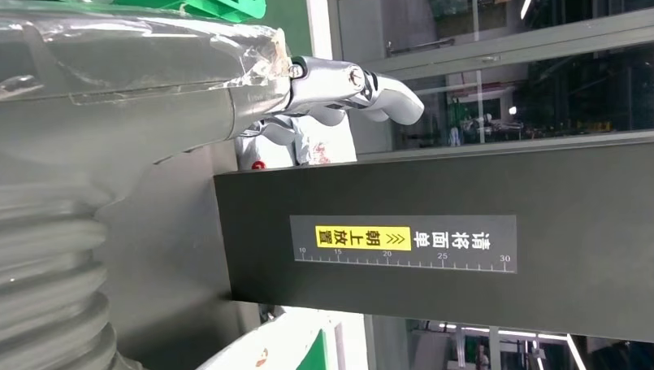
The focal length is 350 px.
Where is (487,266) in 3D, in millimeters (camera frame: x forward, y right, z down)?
(289, 133, 67)

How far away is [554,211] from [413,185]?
0.107 meters

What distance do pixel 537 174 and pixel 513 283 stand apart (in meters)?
0.091

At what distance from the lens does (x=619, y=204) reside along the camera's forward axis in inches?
9.68

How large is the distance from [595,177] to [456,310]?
5.95 inches

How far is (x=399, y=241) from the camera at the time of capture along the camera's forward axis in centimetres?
31.7

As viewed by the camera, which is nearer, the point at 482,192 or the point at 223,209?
the point at 482,192

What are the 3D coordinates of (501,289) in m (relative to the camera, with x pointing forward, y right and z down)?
(0.289, 0.144, 0.087)

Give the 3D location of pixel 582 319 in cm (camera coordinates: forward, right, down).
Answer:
(26.9, 19.7, 10.4)

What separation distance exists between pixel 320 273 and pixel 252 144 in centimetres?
19.1

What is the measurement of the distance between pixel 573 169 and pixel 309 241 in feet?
0.764

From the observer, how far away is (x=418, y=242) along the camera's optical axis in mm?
310

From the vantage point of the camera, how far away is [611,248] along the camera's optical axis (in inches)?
9.95

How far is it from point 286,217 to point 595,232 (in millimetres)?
262

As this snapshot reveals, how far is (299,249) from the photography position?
36.1 centimetres

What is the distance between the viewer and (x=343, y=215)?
335mm

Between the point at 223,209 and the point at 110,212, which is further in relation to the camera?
the point at 223,209

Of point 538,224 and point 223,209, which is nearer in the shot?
point 538,224

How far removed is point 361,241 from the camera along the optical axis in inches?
13.04

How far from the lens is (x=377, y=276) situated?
0.331 m

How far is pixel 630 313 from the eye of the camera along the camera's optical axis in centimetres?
25.5
